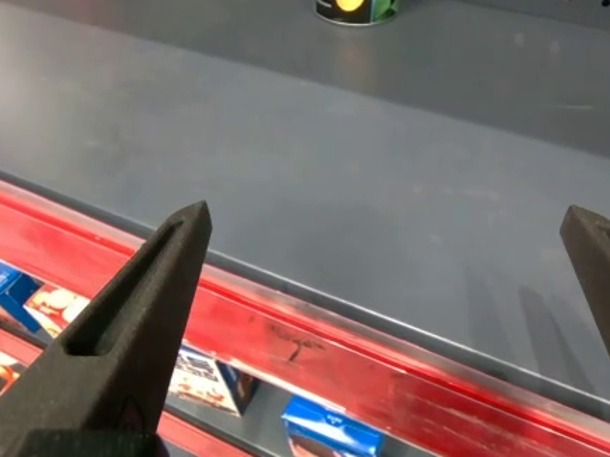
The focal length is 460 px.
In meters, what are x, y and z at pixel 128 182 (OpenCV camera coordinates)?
(-0.093, -0.024, 0.257)

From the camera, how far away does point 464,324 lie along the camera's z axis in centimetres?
18.7

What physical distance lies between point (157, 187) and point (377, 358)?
0.15m

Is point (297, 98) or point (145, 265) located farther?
point (297, 98)

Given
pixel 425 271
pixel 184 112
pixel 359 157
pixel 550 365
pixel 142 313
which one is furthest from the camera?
pixel 184 112

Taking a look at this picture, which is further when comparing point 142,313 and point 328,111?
point 328,111

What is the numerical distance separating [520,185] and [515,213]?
0.072ft

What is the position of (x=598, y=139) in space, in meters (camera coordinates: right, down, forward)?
(0.177, -0.054, 0.258)

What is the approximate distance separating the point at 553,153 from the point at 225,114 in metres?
0.20

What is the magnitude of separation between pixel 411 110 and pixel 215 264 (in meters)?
0.16

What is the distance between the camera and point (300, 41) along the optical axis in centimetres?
34.9

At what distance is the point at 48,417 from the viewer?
0.223ft

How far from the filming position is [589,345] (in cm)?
17.5

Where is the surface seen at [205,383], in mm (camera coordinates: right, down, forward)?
(-121, 193, 585)

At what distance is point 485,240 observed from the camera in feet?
0.70

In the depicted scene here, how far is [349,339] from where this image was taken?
190 millimetres

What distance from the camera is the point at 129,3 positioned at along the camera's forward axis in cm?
40.1

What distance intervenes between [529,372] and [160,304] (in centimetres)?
14.5

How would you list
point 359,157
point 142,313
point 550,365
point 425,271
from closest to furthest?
point 142,313 → point 550,365 → point 425,271 → point 359,157

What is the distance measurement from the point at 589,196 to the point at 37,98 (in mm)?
339

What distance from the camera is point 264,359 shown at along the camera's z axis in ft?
0.76

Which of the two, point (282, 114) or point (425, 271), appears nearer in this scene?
point (425, 271)

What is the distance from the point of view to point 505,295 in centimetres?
19.4
